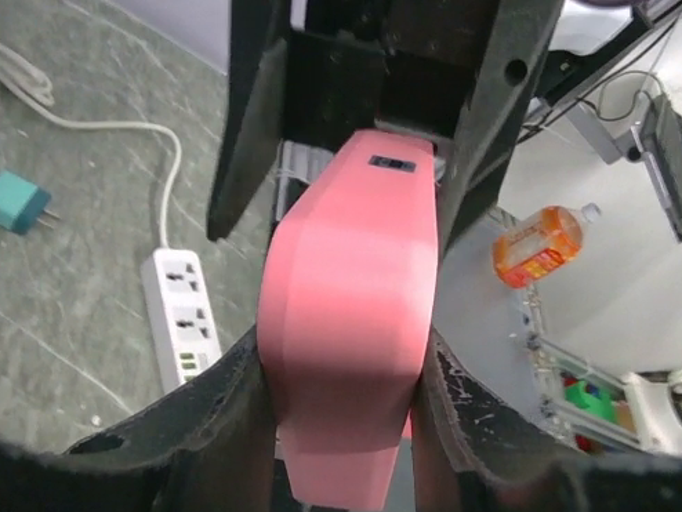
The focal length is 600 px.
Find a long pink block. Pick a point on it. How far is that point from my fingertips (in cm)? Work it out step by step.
Where the fingertips would meet: at (350, 322), depth ≈ 14.9 cm
Long pink block: at (349, 272), depth ≈ 10.3 cm
Ahead = object depth - fingertip depth = 10.3 - 14.9 = -4.6 cm
Right of the fingertips ≈ 0.2 cm
Down from the fingertips ≈ -1.4 cm
Straight-line distance = √(ahead² + right² + down²) = √((-4.6)² + 0.2² + (-1.4)²) = 4.8 cm
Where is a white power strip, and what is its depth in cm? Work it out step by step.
Location: (184, 327)
Opposite edges: (151, 323), (212, 310)
Span in the image = √((212 - 151)² + (323 - 310)²) = 62 px
Actual span ≈ 5.7 cm
Depth = focal length × actual span / span in the image = 600 × 5.7 / 62 = 55.2 cm
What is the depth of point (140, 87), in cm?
71.4
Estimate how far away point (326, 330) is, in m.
0.10
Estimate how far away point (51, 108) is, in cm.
61.4
